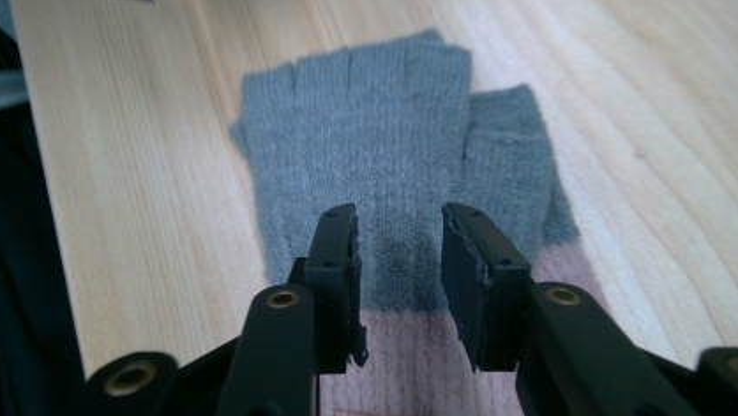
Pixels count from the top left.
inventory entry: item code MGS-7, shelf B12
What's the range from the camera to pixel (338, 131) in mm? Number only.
151
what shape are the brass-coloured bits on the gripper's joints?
round, like little rings
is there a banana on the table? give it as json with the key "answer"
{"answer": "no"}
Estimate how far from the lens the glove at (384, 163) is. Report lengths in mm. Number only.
146
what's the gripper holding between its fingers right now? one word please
nothing
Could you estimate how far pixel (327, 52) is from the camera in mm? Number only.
165
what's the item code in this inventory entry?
the item code is MGS-7.
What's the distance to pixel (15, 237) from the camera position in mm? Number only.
185
